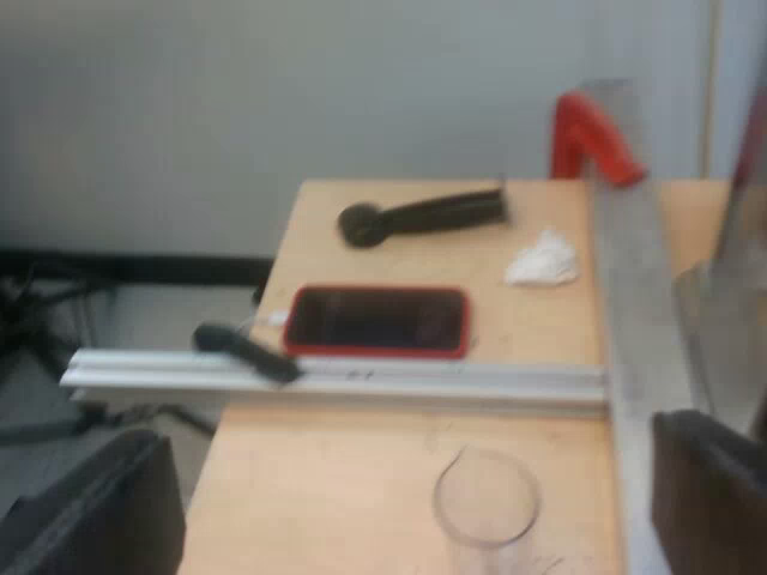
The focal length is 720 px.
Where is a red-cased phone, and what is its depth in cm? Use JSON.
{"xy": [378, 320], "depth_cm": 58.9}
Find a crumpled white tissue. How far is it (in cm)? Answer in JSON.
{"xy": [542, 260], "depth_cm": 61.3}
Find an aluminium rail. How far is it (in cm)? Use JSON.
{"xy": [360, 379], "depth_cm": 53.3}
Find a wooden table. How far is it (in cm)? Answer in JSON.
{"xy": [348, 515], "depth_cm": 48.7}
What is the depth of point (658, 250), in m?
0.558
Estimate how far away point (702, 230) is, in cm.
63.4
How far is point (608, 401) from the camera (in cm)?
48.6
